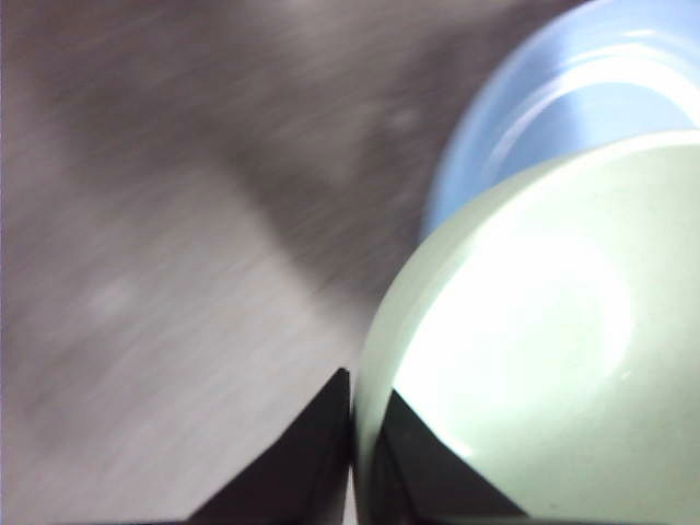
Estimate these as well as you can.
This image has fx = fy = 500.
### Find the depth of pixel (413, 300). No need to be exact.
9 cm

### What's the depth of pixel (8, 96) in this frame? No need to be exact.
16 cm

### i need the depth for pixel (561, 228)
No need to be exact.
15 cm

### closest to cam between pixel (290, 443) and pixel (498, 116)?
pixel (290, 443)

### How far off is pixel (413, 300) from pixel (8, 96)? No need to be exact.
16 cm

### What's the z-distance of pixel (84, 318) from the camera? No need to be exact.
18 cm

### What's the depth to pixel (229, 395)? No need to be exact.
20 cm

